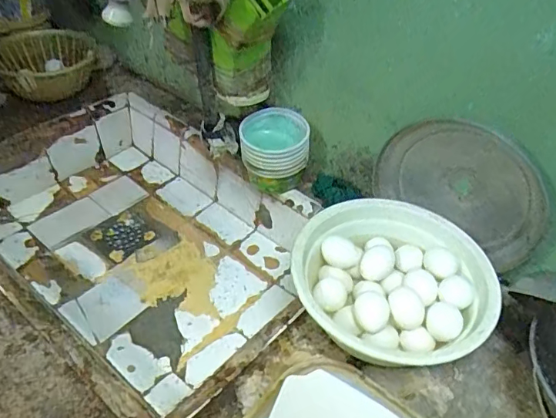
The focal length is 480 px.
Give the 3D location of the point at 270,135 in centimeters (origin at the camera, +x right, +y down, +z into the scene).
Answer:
(-1.2, -12.5, 81.1)

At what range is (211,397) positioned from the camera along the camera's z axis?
56.1 cm

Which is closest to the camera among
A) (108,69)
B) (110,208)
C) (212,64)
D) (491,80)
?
(491,80)

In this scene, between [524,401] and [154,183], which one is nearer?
[524,401]

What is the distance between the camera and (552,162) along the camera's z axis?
1.913 ft

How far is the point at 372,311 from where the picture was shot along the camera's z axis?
1.901ft

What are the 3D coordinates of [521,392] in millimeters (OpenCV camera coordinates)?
(298, 224, 584)

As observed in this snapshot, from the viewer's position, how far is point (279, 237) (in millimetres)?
869

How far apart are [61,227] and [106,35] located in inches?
14.80

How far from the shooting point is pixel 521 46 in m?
0.533

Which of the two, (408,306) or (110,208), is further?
(110,208)

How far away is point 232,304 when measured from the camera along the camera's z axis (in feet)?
2.563

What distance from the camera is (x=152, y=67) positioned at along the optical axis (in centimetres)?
103.8

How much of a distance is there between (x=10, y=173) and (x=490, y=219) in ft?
2.653

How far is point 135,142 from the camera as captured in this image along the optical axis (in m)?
1.023

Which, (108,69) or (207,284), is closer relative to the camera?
(207,284)

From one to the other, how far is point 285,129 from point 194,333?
36.6 cm

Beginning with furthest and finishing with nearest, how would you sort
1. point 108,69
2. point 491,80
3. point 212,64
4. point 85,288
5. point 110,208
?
point 108,69 → point 110,208 → point 85,288 → point 212,64 → point 491,80

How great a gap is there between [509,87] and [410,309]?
292 millimetres

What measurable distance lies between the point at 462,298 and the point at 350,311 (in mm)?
143

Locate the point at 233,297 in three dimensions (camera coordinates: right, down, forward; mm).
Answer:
(-73, 146, 791)

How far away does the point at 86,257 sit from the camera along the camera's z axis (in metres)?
0.839

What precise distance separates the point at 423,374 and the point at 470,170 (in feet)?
0.910
